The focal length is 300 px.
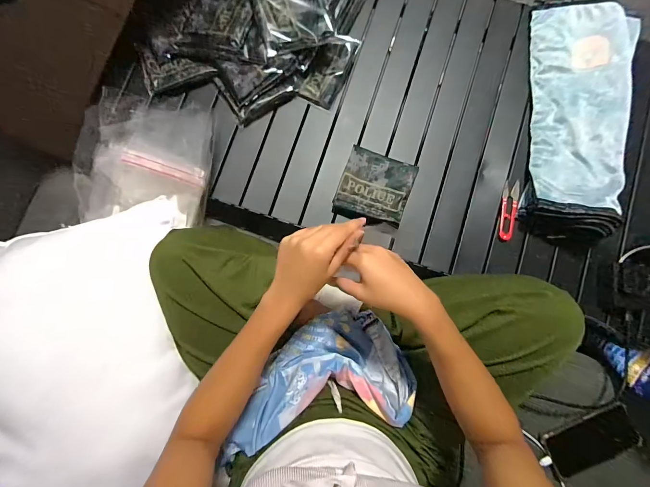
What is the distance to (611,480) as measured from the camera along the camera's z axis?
588mm

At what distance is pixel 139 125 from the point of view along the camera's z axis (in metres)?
0.55

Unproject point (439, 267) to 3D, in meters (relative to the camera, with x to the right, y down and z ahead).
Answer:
(0.210, 0.044, 0.558)

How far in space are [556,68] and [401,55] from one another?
0.31 m

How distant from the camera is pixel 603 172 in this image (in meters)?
0.54

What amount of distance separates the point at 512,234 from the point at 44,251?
2.557 ft

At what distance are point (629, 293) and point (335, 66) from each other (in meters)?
0.68

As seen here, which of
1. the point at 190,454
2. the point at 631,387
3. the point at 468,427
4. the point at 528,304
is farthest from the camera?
the point at 631,387

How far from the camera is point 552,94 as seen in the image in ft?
1.93

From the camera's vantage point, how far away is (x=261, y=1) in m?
0.53

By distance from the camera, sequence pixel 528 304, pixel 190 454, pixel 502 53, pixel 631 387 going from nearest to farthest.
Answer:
1. pixel 190 454
2. pixel 528 304
3. pixel 631 387
4. pixel 502 53

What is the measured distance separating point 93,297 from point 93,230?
121 mm

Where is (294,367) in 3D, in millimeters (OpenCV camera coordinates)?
(-46, 187, 455)

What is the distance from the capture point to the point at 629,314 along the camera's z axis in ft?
1.76

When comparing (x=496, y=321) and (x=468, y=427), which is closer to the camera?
(x=468, y=427)

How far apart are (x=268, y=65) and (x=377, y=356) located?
543mm

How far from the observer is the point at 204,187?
1.776 feet

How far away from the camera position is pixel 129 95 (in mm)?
542

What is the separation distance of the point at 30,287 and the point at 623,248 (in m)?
0.98

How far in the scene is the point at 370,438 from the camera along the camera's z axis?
406mm

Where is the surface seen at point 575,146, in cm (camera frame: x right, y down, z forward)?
(46.4, -18.0, 56.1)

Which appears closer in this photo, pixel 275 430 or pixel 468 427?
pixel 468 427

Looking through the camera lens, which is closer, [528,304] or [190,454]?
[190,454]
